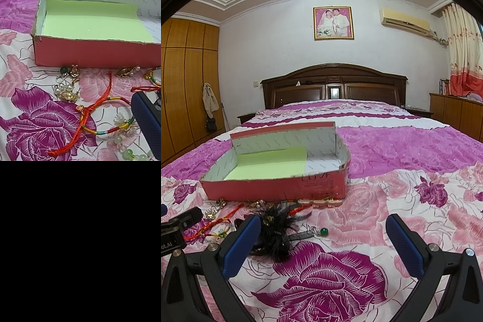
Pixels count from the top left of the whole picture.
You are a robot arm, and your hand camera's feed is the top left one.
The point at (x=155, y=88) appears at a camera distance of 0.196 m.
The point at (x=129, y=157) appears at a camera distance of 0.133 m.
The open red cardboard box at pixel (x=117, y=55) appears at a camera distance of 0.195 m.
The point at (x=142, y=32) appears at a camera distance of 0.281 m.
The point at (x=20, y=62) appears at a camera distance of 0.196 m.
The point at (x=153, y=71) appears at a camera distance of 0.219 m.
